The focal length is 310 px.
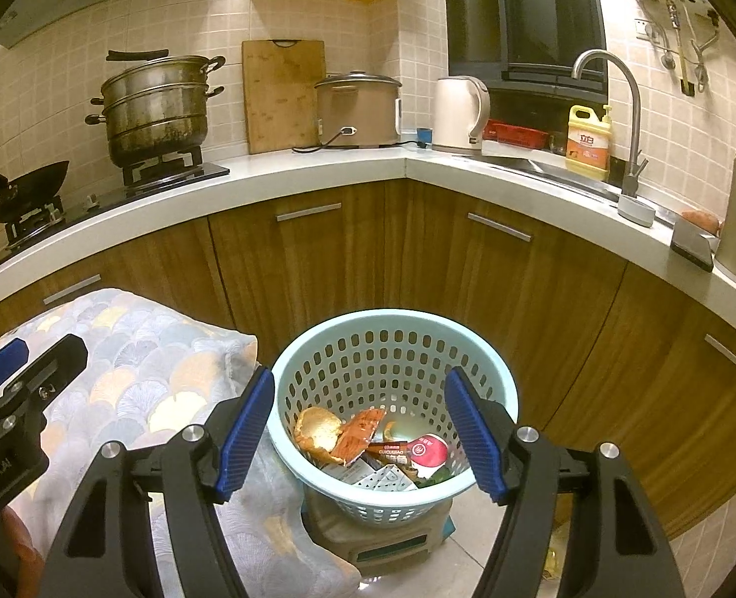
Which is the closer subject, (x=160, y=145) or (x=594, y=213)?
(x=594, y=213)

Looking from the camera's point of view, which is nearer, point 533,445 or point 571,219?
point 533,445

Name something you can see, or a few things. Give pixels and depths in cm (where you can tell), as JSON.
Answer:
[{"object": "tap", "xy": [635, 124]}, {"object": "orange wrapper", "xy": [359, 437], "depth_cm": 33.6}, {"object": "light blue perforated basket", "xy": [394, 318], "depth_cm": 41.8}, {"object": "kettle", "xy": [463, 114], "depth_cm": 72.0}, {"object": "rice cooker", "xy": [359, 109], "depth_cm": 75.3}, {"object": "low stool", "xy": [378, 542], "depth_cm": 38.1}]

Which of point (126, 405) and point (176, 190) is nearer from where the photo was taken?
point (126, 405)

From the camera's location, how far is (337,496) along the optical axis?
8.18 inches

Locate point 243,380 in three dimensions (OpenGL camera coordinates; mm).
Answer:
(-132, -86, -298)

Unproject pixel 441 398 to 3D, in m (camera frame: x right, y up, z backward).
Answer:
(0.111, -0.149, -0.437)

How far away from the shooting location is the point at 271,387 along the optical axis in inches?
4.38

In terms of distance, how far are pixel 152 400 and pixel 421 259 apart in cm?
65.1

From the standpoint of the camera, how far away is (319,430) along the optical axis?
34.0 centimetres

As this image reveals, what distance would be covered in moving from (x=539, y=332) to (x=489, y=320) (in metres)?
0.124

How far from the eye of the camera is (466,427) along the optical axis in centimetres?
9.2

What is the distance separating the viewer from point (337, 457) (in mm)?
316

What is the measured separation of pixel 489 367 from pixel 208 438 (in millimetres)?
330

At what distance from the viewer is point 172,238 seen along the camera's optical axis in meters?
0.452

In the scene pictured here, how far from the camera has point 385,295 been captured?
835 mm

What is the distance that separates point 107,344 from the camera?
257 millimetres

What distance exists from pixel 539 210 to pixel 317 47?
101.6cm
